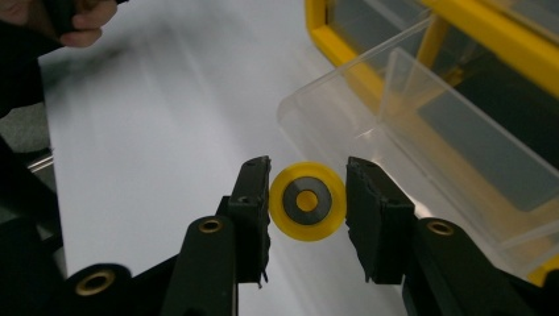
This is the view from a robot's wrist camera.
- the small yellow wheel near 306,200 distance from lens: 88 mm.
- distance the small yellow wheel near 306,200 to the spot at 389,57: 121 mm.
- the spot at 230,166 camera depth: 255 mm.
